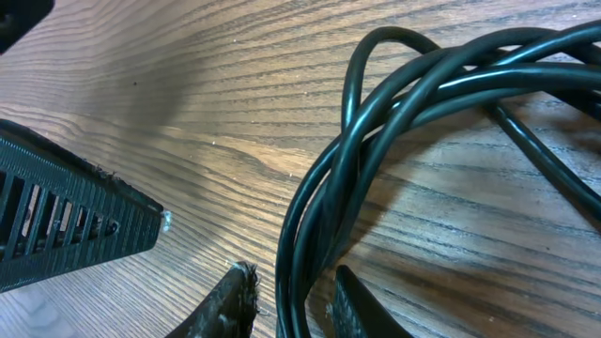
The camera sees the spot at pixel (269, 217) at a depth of 14.6 cm.
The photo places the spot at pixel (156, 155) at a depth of 19.8 cm.
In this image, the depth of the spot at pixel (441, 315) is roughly 10.4 cm.
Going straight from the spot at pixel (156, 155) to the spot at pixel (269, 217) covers 10.0 cm.
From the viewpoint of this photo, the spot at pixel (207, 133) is 17.5 cm away.
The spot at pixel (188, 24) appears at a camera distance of 19.5 cm.
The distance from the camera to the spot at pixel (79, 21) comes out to 28.4 cm.
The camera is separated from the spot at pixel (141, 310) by 19.0 cm.
